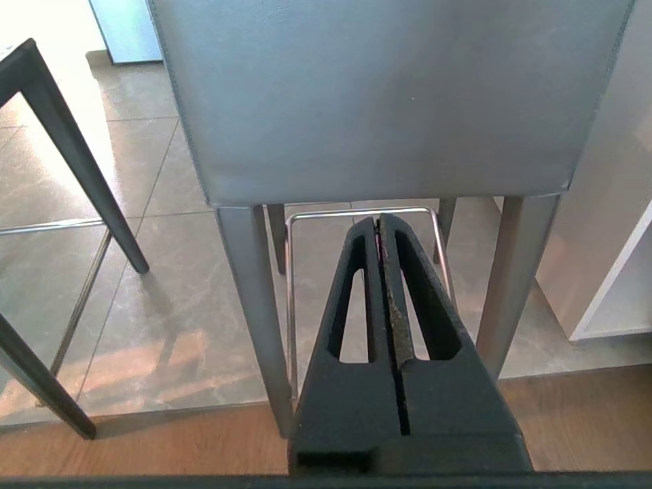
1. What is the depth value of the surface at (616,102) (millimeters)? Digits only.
609
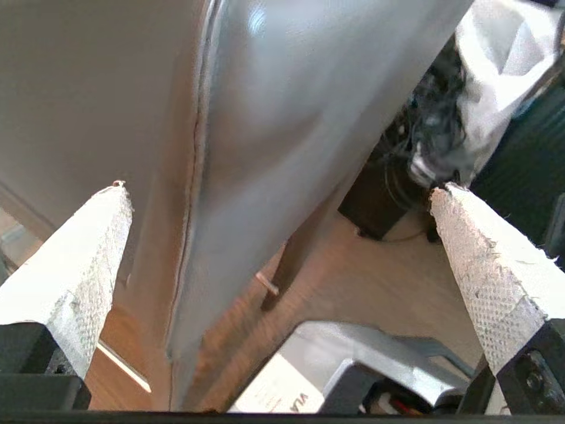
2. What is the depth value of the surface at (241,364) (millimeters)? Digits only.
819
